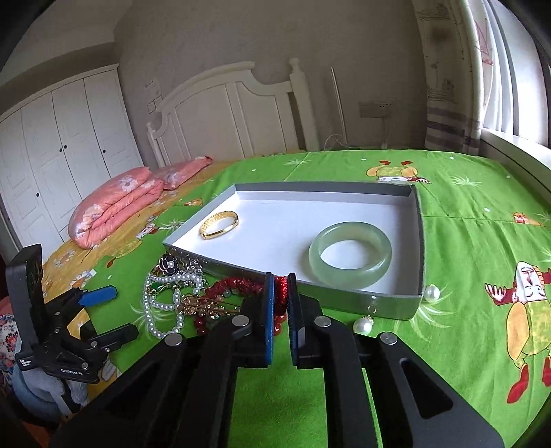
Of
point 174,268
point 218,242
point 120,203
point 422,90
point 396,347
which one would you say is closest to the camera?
point 396,347

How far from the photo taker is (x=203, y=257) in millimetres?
207

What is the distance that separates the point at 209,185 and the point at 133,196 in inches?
36.72

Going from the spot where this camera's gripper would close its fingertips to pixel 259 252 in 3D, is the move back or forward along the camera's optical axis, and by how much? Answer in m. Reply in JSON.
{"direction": "forward", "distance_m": 0.110}

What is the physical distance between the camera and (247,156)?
138.9 cm

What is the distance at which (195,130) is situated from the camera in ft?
4.711

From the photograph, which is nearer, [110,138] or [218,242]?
[218,242]

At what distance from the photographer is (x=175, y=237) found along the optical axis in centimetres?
27.4

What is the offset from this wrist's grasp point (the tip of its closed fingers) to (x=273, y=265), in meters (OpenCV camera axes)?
(-0.005, 0.002, 0.087)

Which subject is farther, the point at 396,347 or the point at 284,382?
the point at 284,382

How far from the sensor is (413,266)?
16.0 centimetres

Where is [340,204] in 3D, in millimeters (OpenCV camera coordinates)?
(86, -31, 279)

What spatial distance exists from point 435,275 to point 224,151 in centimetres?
151.9

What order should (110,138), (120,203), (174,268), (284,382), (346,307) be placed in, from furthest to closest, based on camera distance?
(110,138)
(120,203)
(174,268)
(346,307)
(284,382)

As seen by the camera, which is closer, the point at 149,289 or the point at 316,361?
the point at 316,361

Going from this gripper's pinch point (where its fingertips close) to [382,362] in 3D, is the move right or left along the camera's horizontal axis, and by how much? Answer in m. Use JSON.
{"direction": "right", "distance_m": 0.036}

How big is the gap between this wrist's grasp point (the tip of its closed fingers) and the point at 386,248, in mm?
103

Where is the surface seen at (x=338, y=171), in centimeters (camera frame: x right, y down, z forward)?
(12.0, -11.0, 39.6)

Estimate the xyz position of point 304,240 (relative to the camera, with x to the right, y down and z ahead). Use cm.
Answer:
(3.0, 1.4, 23.7)

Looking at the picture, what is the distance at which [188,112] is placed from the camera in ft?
4.455

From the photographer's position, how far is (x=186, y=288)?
0.718 ft

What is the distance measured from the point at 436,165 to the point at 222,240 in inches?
16.73

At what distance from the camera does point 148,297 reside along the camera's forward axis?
21.3 cm

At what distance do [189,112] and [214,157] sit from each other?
426mm

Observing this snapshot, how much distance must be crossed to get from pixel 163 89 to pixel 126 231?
1323 millimetres

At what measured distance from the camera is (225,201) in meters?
0.352

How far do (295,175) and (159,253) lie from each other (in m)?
0.297
